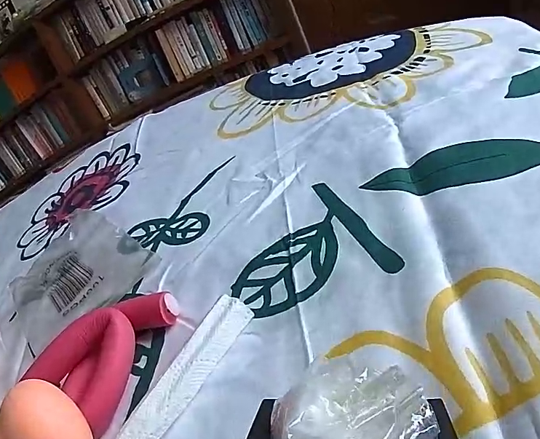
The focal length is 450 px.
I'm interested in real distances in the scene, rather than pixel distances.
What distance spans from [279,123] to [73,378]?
0.218m

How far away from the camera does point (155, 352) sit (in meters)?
0.187

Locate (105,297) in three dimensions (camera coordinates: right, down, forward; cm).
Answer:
(-9.2, 3.9, 23.4)

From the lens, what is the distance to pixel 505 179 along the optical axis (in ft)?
0.584

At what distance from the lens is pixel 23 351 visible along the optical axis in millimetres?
238

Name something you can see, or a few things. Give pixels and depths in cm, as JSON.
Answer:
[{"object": "flowered tablecloth", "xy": [499, 234], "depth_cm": 15.4}, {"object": "pink foam roller", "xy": [99, 351], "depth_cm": 17.6}]

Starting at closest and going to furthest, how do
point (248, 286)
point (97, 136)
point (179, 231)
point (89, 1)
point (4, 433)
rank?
point (4, 433) < point (248, 286) < point (179, 231) < point (89, 1) < point (97, 136)

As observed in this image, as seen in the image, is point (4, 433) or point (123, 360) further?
point (123, 360)

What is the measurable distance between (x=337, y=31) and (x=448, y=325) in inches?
64.07

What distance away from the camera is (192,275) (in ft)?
0.706

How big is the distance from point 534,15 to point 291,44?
0.829m

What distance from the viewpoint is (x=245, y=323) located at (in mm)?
176

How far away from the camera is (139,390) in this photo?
173 millimetres

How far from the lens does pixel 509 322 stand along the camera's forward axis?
124 millimetres

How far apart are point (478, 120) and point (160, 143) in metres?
0.272

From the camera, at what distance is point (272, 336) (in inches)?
6.50

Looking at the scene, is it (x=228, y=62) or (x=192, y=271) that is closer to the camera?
(x=192, y=271)

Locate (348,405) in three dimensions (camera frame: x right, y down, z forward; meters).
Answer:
(0.016, 0.040, 0.089)
